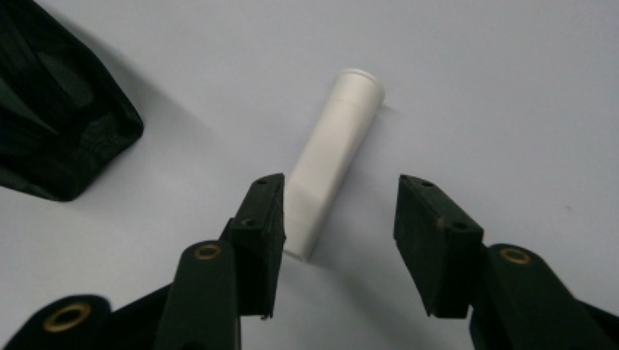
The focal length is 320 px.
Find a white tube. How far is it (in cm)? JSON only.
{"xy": [330, 165], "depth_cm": 13.4}
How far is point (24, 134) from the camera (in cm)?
12.3
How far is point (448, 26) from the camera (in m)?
0.191
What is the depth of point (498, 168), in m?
0.152
